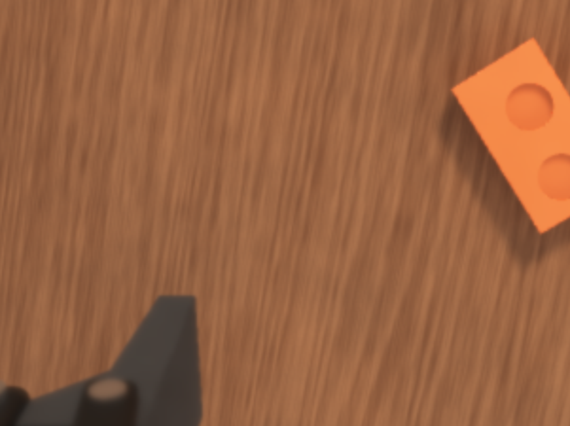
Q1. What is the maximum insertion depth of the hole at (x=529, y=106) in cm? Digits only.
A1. 0.4

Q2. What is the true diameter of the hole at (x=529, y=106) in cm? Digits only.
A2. 1.9

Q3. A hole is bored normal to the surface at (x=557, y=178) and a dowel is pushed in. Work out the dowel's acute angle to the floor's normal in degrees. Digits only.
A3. 0

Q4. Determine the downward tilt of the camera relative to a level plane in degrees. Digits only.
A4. 75

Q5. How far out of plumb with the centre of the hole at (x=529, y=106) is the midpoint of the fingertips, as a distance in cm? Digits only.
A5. 4.3

